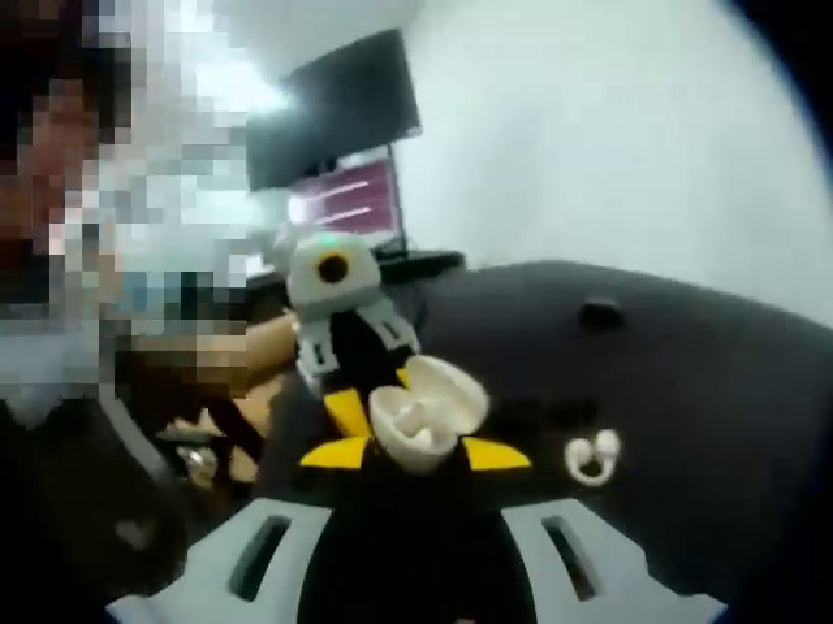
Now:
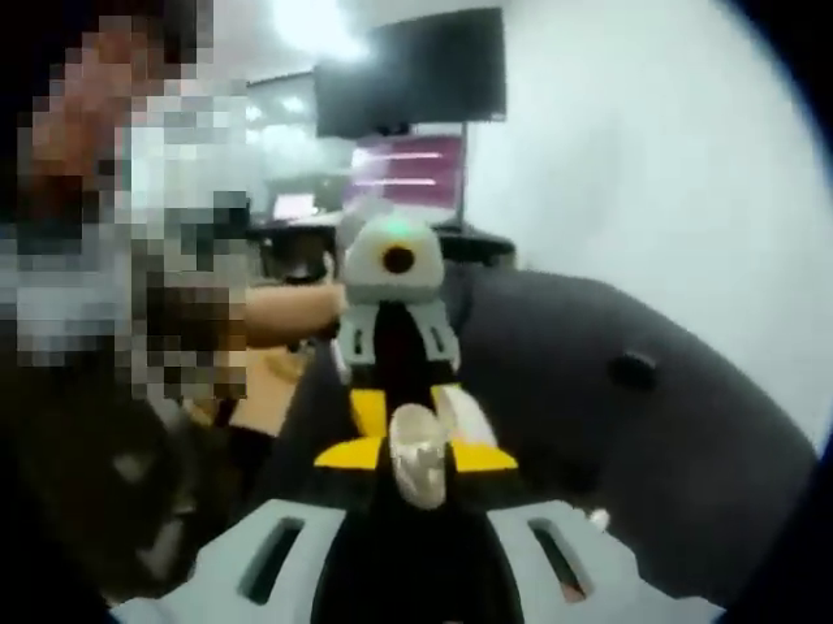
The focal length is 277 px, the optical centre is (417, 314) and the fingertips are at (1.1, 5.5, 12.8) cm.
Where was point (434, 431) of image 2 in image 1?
[411, 400]
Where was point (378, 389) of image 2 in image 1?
[348, 388]
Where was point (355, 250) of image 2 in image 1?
[294, 272]
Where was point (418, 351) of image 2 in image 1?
[377, 346]
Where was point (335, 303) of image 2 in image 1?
[291, 330]
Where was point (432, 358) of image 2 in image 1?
[391, 347]
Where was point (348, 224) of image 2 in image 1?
[281, 251]
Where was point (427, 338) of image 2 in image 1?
[382, 332]
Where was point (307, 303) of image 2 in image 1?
[267, 337]
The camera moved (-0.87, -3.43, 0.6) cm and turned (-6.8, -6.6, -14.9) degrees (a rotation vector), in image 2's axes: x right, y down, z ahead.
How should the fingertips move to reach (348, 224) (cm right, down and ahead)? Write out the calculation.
Match in image 1: (281, 251)
Lens distortion: too large to triangulate
Depth by eye ~ 20.8 cm
Right of the camera ~ -5.6 cm
Down from the camera ~ -7.2 cm
From the fingertips = (right, down, depth) - fingertips = (-5.6, -7.2, 20.8) - (1.1, 5.5, 12.8) = (-6.7, -12.7, 8.0) cm
Between the fingers? no
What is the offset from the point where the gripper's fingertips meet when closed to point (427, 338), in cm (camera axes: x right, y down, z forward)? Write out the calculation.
Match in image 1: (382, 332)
Lens distortion: small
With the camera's turn undone = (382, 332) rotated by (6.8, 6.6, 14.9) degrees = (415, 294)
Disparity in y = 294 - 338 = -44 px
Pixels from centre = 294 - 314 = -20 px
Depth = (focal length * move down - pixels from centre * move ahead) / disparity = (277 * (-3.43) - (-20) * 0.6) / (-44) = (-950.11 - (-12)) / (-44) = -938.11 / (-44) = 21.3 cm
Right of the camera = (x - centre x) * depth / focal length = (427 - 417) * 21.3 / 277 = 0.8 cm
Down from the camera = (y - centre y) * depth / focal length = (338 - 314) * 21.3 / 277 = 1.8 cm
From the fingertips = (right, down, depth) - fingertips = (0.8, 1.8, 21.3) - (1.1, 5.5, 12.8) = (-0.3, -3.7, 8.5) cm
Between the fingers? no
